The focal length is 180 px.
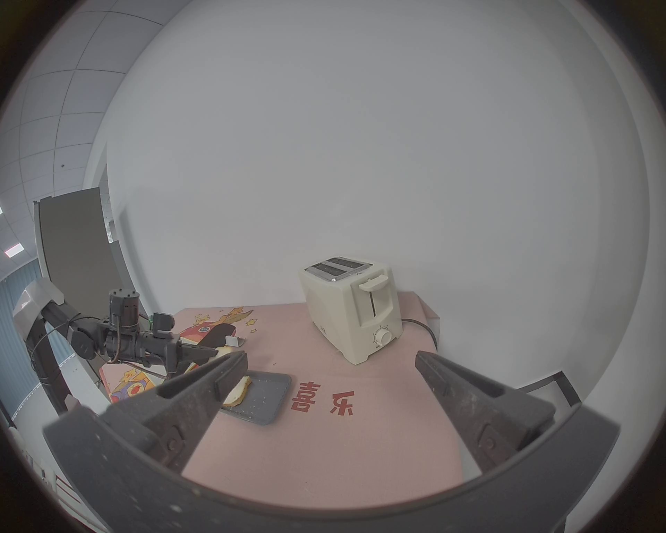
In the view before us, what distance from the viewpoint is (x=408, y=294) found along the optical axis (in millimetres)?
499

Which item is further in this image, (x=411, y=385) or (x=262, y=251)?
(x=262, y=251)

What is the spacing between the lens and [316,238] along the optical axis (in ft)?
1.740

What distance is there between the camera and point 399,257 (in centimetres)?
48.4

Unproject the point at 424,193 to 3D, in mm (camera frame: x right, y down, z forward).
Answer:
(239, -189, 415)

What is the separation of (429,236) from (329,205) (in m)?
0.286

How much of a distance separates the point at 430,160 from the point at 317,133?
1.017ft

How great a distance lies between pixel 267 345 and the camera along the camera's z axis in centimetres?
42.1

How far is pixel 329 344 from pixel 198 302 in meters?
0.793

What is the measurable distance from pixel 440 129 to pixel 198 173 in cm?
81.8

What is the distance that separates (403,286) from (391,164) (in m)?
0.337

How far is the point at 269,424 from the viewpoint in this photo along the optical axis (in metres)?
0.217

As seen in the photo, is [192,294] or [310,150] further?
[192,294]

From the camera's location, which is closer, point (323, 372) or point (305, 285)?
point (323, 372)

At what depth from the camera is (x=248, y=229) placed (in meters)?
0.576

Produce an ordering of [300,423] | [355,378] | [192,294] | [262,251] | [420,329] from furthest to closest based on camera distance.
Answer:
[192,294]
[262,251]
[420,329]
[355,378]
[300,423]

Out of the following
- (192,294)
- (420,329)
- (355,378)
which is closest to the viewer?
(355,378)

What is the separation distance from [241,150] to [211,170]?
0.156 meters

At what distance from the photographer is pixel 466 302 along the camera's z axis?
0.466m

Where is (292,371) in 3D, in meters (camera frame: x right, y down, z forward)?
(-0.078, 0.209, 0.326)

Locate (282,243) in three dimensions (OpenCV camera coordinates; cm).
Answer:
(-15.5, -7.4, 56.2)

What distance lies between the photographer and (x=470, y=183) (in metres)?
0.372

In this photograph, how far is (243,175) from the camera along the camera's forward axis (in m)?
0.520
